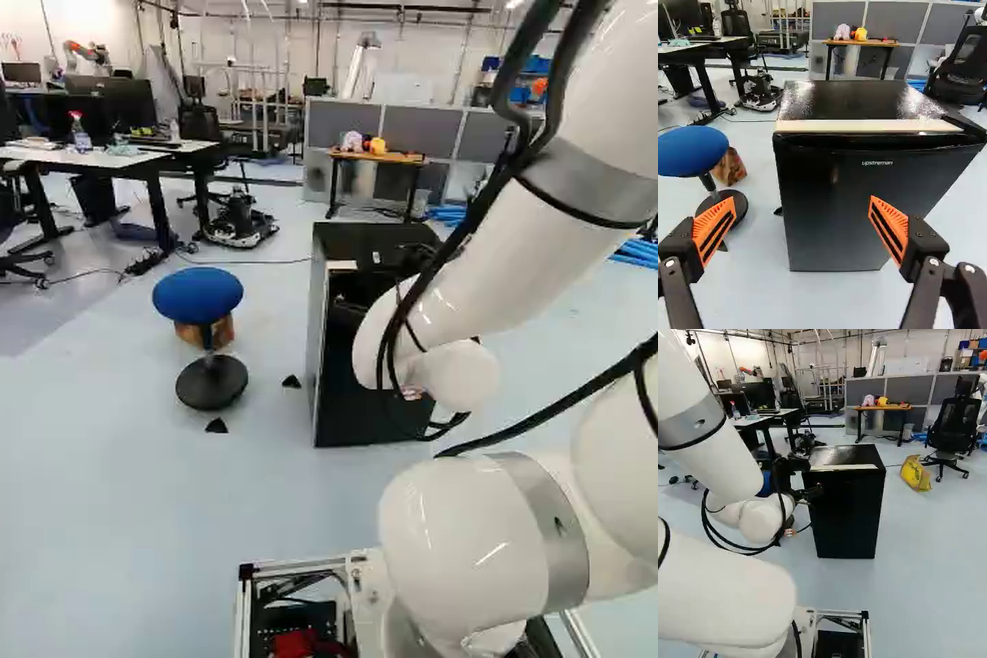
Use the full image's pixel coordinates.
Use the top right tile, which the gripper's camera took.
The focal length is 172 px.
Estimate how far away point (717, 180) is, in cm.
135.2
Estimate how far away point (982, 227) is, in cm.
101.8
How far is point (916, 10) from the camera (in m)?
2.25
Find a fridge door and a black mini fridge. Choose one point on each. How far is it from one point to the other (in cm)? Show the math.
Fridge door: pixel (851, 208), depth ≈ 50.4 cm
Black mini fridge: pixel (865, 100), depth ≈ 50.3 cm
Difference in the image plane ≈ 31.9 cm
Depth difference = 50.4 − 50.3 = 0.1 cm
Straight-line distance = √(difference in the image plane² + depth difference²) = √(31.9² + 0.1²) = 31.9 cm
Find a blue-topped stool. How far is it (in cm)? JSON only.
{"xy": [687, 152], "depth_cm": 66.0}
